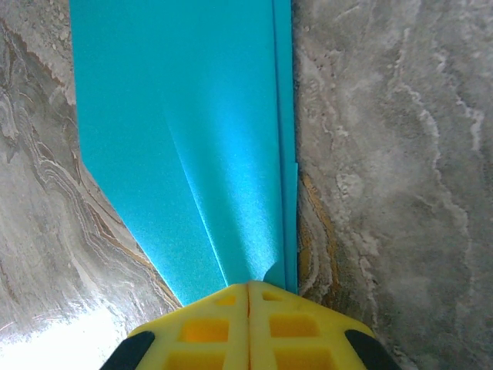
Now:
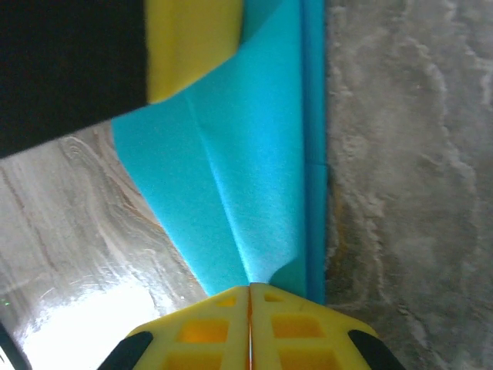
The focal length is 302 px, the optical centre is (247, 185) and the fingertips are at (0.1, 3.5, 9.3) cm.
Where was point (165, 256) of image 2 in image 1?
[145, 289]
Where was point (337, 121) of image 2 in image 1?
[331, 158]
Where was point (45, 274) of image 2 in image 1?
[4, 307]
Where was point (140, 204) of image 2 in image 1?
[120, 234]
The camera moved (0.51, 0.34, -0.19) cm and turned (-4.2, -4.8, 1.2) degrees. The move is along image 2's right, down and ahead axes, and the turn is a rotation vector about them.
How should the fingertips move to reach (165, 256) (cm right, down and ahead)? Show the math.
Same point in image 1: (145, 289)
Lens distortion: small
Without the rotation = (145, 289) rotated by (4.2, 4.8, -1.2) degrees = (176, 264)
Shift in x = 176 − 165 = 11 px
Pixels from centre = 176 − 247 = -71 px
Depth = (focal length × move right − pixels from centre × move ahead) ÷ shift = (302 × 0.51 − (-71) × (-0.19)) ÷ 11 = (154.02 − 13.49) ÷ 11 = 140.53 ÷ 11 = 12.8 cm
Right of the camera = (x − centre x) × depth ÷ focal length = (165 − 247) × 12.8 ÷ 302 = -3.5 cm
Down from the camera = (y − centre y) × depth ÷ focal length = (256 − 185) × 12.8 ÷ 302 = 3.0 cm
From the fingertips = (right, down, depth) − fingertips = (-3.5, 3.0, 12.8) − (0.1, 3.5, 9.3) = (-3.6, -0.5, 3.5) cm
If I closed now, would that point be between the fingertips? no
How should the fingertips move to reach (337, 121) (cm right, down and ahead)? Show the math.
Same point in image 1: (331, 158)
Lens distortion: small
Without the rotation = (331, 158) rotated by (4.2, 4.8, -1.2) degrees = (359, 132)
Shift in x = 359 − 337 = 22 px
Pixels from centre = 359 − 247 = 112 px
Depth = (focal length × move right − pixels from centre × move ahead) ÷ shift = (302 × 0.51 − 112 × (-0.19)) ÷ 22 = (154.02 − (-21.28)) ÷ 22 = 175.3 ÷ 22 = 8.0 cm
Right of the camera = (x − centre x) × depth ÷ focal length = (337 − 247) × 8.0 ÷ 302 = 2.4 cm
Down from the camera = (y − centre y) × depth ÷ focal length = (121 − 185) × 8.0 ÷ 302 = -1.7 cm
From the fingertips = (right, down, depth) − fingertips = (2.4, -1.7, 8.0) − (0.1, 3.5, 9.3) = (2.3, -5.2, -1.3) cm
If I closed now, would that point be between the fingertips? no
